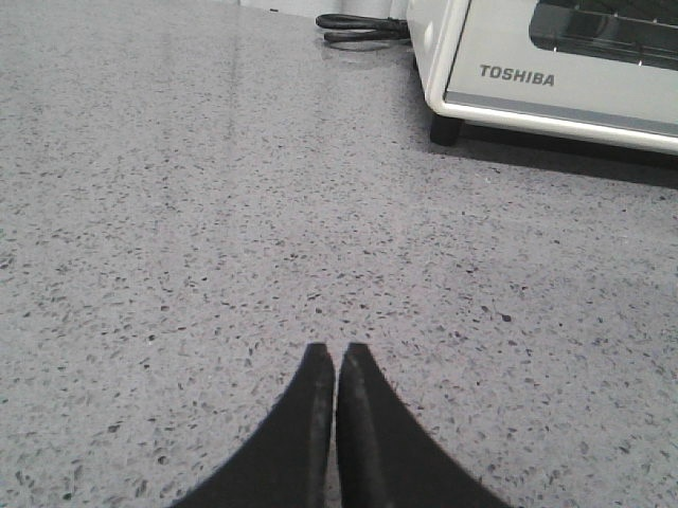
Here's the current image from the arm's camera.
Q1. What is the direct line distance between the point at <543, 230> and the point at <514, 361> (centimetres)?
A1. 9.3cm

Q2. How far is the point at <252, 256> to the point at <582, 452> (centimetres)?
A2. 13.6cm

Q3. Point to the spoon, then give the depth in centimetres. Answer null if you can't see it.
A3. null

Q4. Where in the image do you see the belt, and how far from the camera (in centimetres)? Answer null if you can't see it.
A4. null

